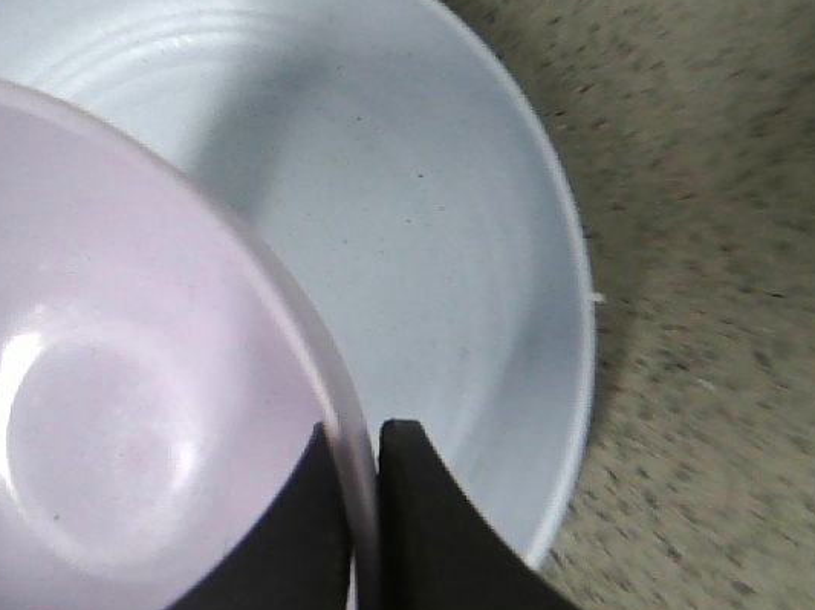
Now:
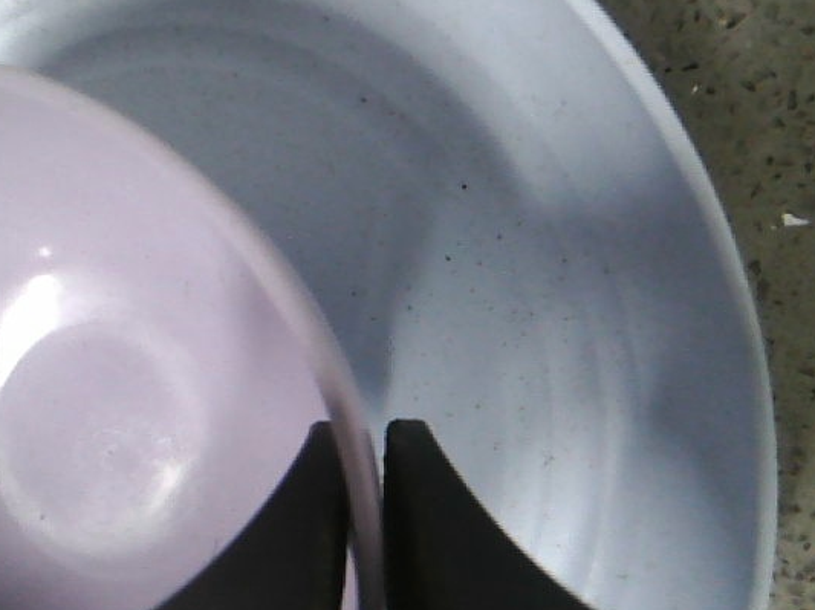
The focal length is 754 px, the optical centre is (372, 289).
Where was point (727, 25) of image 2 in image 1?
[580, 90]
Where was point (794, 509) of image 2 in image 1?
[618, 388]
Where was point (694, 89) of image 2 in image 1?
[562, 127]
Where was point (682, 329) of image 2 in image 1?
[546, 257]
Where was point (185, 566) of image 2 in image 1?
on the gripper
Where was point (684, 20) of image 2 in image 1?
[556, 86]
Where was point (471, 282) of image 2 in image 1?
[421, 237]
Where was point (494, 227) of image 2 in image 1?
[437, 202]
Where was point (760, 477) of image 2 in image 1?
[586, 337]
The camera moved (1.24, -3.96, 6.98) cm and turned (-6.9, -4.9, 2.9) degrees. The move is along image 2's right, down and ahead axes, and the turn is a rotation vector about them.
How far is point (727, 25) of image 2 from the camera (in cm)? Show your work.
In image 1: (580, 90)
Lens distortion: small
With the camera's turn undone = (580, 90) rotated by (6.9, 4.9, -2.9) degrees = (648, -31)
Disparity in x = 648 - 727 = -79 px
Pixels from centre = 648 - 372 = 276 px
Depth = (focal length · move right - pixels from centre · move ahead) / disparity = (754 · 1.24 - 276 · 6.98) / (-79) = (934.96 - 1926.48) / (-79) = -991.52 / (-79) = 12.6 cm
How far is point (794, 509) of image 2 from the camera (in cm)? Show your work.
In image 1: (618, 388)
Lens distortion: small
With the camera's turn undone = (618, 388) rotated by (6.9, 4.9, -2.9) degrees = (692, 284)
Disparity in y = 284 - 509 = -225 px
Pixels from centre = 284 - 289 = -5 px
Depth = (focal length · move down - pixels from centre · move ahead) / disparity = (754 · (-3.96) - (-5) · 6.98) / (-225) = (-2985.84 - (-34.9)) / (-225) = -2950.94 / (-225) = 13.1 cm
